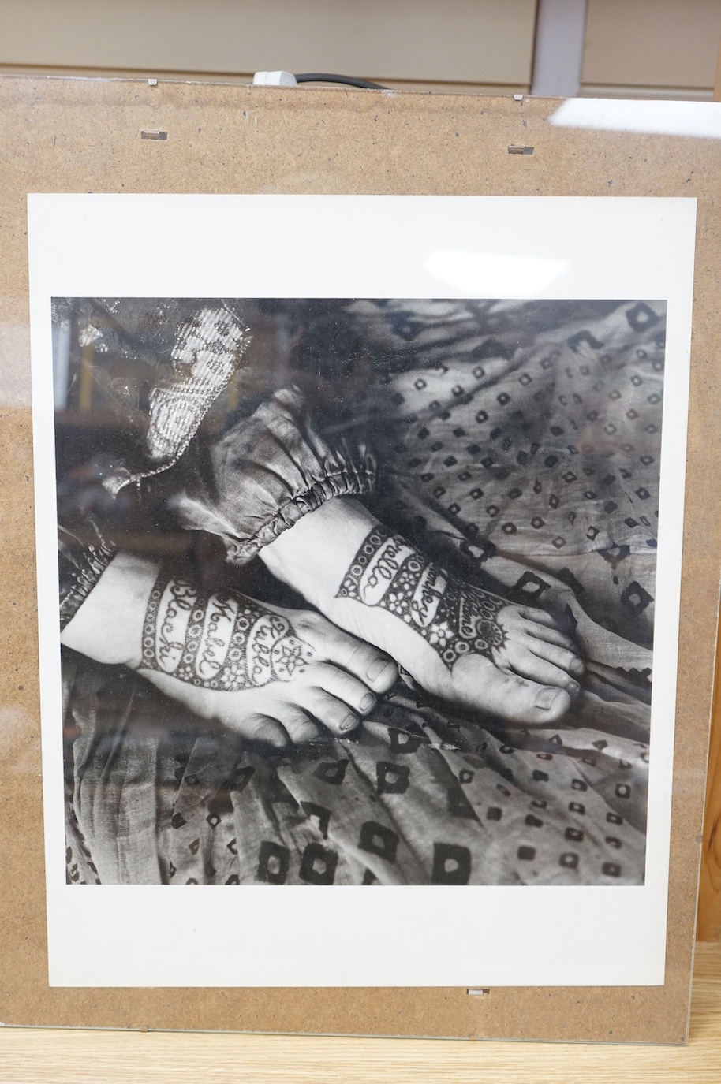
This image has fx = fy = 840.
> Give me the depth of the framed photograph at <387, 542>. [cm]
27.0 cm.
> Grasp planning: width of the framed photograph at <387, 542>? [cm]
25.2 cm.
